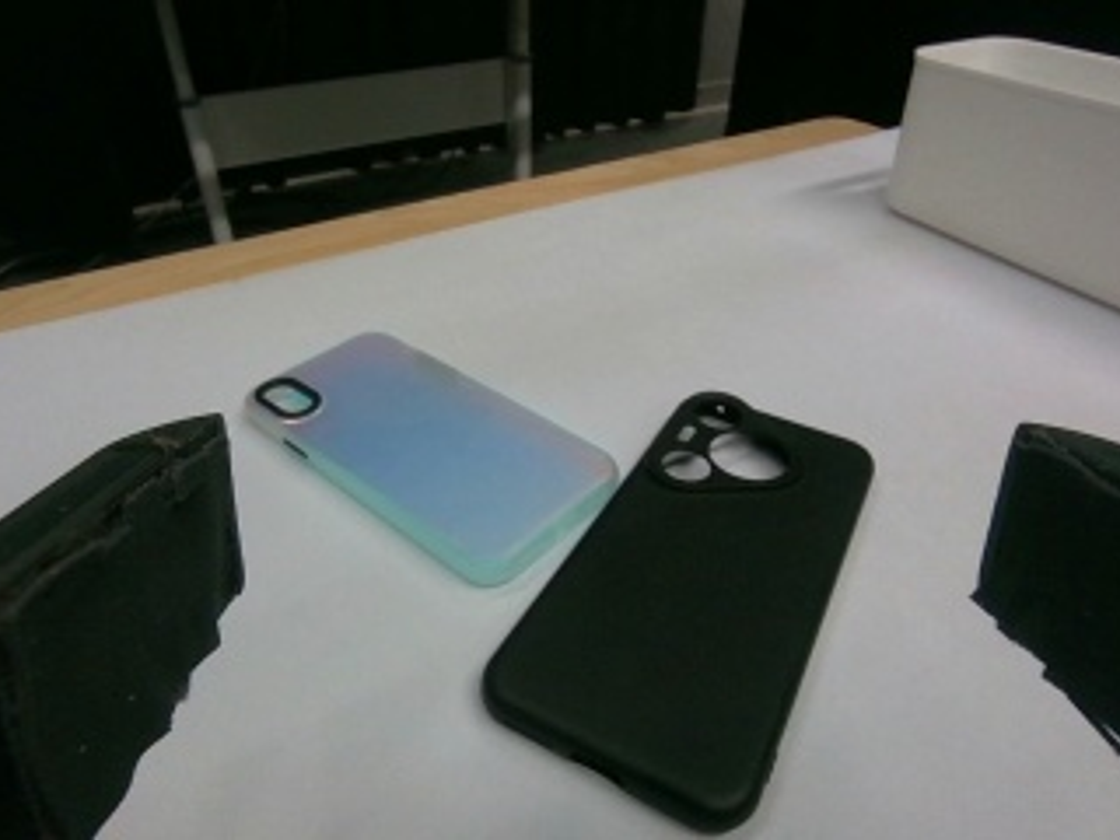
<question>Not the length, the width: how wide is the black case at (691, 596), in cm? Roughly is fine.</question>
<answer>8</answer>
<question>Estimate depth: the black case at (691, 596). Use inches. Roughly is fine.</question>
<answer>9</answer>
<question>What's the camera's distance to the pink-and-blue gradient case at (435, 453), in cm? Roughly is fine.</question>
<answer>29</answer>
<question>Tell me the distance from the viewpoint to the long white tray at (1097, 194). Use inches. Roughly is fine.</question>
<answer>15</answer>
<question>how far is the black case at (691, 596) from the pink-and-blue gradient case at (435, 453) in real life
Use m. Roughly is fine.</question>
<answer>0.11</answer>
